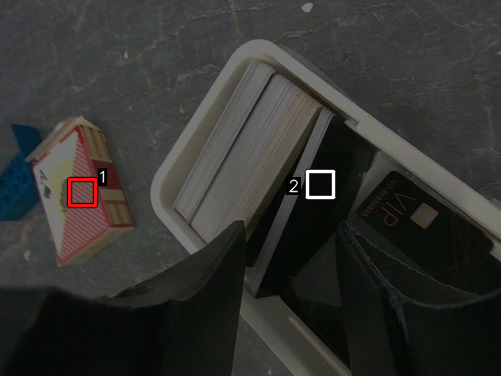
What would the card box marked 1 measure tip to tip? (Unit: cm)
close to 11 centimetres
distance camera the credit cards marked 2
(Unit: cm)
Its depth is about 15 centimetres.
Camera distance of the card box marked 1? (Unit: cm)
Depth: 25 centimetres.
